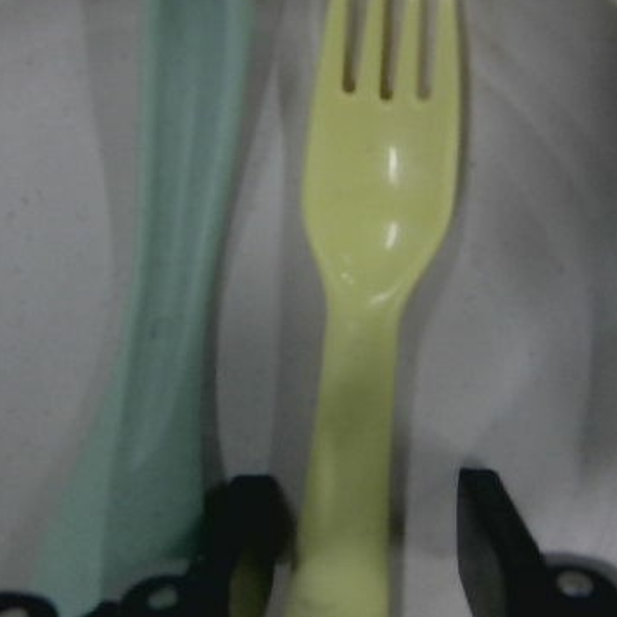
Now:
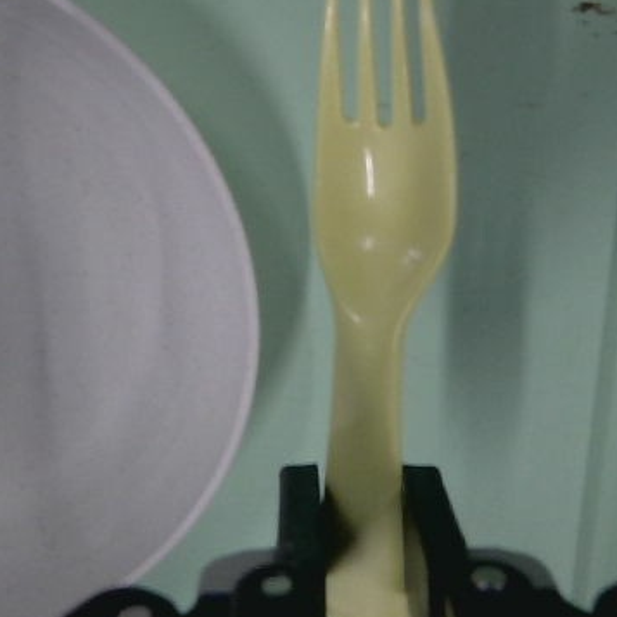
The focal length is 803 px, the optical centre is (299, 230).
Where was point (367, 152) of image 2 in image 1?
moved
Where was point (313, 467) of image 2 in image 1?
on the gripper
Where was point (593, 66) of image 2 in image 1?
out of view
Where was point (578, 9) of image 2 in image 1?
out of view
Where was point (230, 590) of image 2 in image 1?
on the gripper
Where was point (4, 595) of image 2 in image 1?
out of view
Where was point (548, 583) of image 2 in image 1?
on the gripper
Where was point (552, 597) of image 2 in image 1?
on the gripper
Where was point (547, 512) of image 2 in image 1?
out of view
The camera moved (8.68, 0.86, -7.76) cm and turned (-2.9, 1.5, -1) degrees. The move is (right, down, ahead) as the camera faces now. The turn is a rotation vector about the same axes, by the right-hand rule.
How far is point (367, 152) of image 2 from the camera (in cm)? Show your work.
Same point in image 1: it moved, so can't triangulate
Depth ≈ 15.7 cm
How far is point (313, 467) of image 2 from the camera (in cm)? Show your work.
Same point in image 1: it moves with the camera, so can't triangulate
Depth ≈ 15.7 cm
